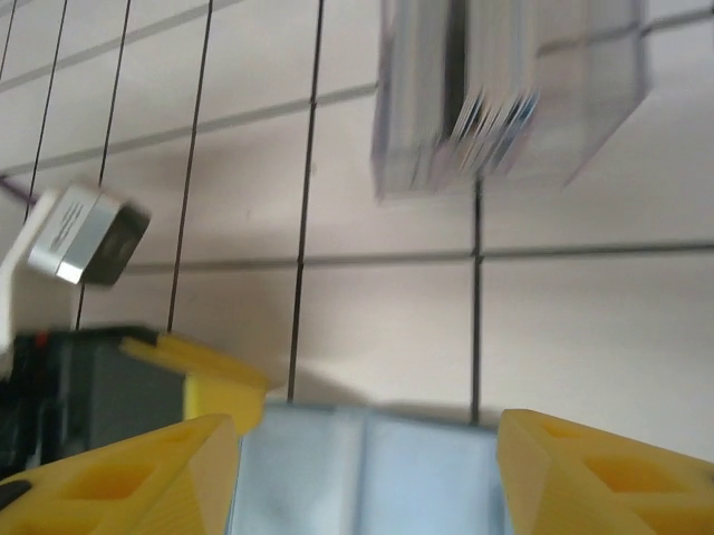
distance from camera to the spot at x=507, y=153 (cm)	17.5
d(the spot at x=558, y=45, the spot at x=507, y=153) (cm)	8.0
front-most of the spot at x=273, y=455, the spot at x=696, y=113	spot at x=696, y=113
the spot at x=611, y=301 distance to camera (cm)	18.2
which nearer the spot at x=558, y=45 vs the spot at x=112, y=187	spot at x=558, y=45
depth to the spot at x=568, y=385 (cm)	18.4
